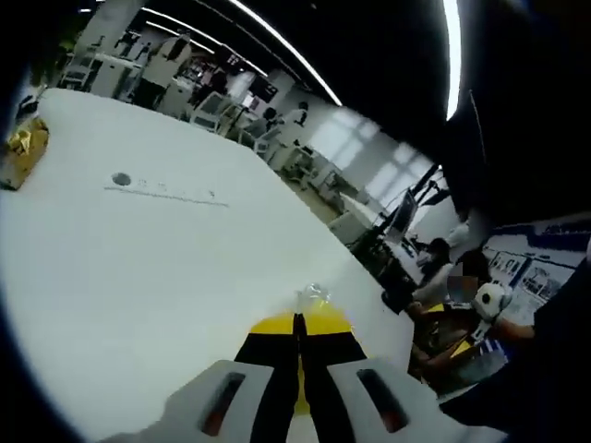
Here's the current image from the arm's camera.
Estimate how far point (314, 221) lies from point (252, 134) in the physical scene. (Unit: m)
2.54
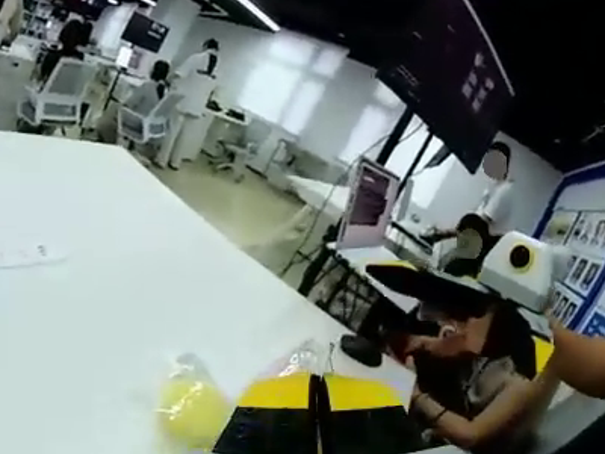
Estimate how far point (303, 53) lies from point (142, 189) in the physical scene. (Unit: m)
4.94
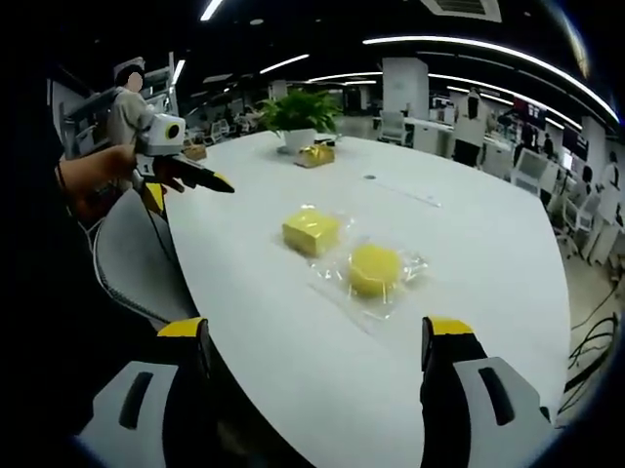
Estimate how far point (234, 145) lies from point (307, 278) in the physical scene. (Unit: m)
1.49
